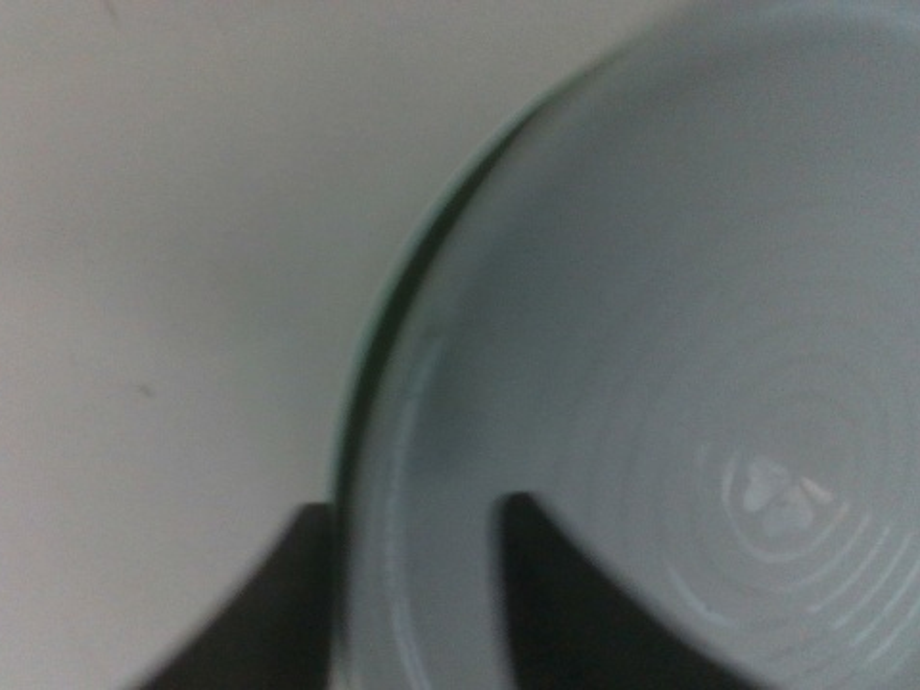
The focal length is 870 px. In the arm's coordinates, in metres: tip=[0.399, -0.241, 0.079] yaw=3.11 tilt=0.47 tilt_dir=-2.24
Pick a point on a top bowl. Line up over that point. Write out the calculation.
Top bowl: pixel (746, 288)
Going straight down, the gripper lands at: (372, 510)
Error right in the image ≈ 0.080 m
Error up in the image ≈ 0.038 m
Image right, in the arm's axes = (cos(yaw), sin(yaw)) = (cos(3.11), sin(3.11)) = (-1.000, 0.032)
Image up, in the arm's axes = (-sin(yaw), cos(yaw)) = (-0.032, -1.000)
Move = error right · image right + error up · image up = 0.080 · (-1.000, 0.032) + 0.038 · (-0.032, -1.000) = (-0.081, -0.035) m
New position = tip + move = (0.399, -0.241) + (-0.081, -0.035) = (0.318, -0.276) m
Length of the move = √((-0.081)² + (-0.035)²) = 0.088 m
Lined up before moving (within 0.02 m)? 0.088 ≥ 0.02, so no
